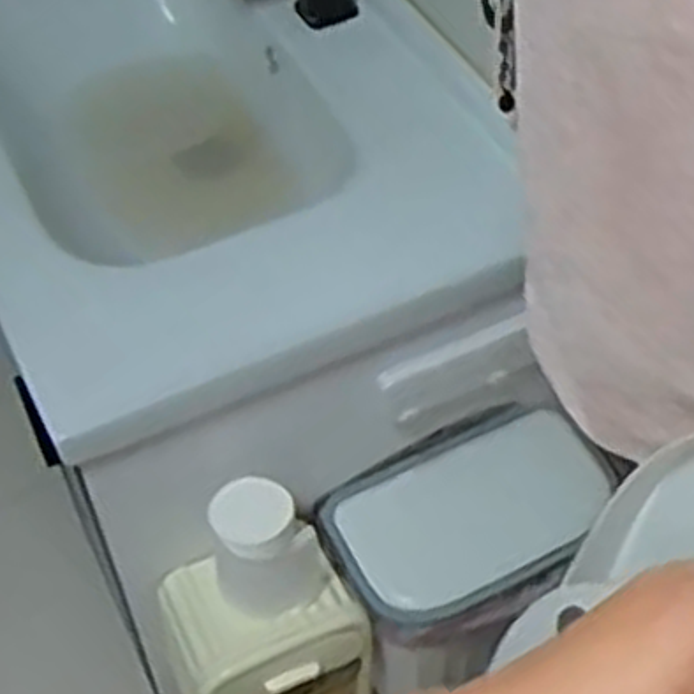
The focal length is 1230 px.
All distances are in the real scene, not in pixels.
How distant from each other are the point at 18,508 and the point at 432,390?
969mm

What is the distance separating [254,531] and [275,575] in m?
0.073

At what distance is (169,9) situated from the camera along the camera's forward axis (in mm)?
1211

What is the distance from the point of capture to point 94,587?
1887 millimetres

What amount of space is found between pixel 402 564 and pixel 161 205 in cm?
43.3

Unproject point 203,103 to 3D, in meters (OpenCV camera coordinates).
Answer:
(-0.142, -0.243, 1.235)

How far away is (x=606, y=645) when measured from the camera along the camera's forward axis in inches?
13.89

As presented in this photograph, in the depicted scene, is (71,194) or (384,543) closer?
(384,543)

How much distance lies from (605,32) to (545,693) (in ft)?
1.349

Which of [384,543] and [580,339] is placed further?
[384,543]

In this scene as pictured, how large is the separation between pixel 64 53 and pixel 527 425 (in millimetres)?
579

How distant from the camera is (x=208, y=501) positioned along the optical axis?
1.019 meters

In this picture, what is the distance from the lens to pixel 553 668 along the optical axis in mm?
359

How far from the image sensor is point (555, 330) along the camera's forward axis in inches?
34.64

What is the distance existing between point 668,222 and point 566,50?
4.60 inches

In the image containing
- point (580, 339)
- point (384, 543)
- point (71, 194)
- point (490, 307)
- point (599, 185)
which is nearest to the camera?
point (599, 185)

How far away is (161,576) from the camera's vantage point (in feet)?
3.470

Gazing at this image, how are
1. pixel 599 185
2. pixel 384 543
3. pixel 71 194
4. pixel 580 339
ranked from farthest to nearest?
pixel 71 194
pixel 384 543
pixel 580 339
pixel 599 185

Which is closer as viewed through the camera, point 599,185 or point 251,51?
point 599,185

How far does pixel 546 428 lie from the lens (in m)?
1.134

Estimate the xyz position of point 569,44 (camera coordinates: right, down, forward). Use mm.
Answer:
(127, -172, 694)

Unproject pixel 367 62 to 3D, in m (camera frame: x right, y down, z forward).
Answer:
(0.021, -0.280, 1.211)

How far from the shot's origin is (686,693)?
0.339 meters
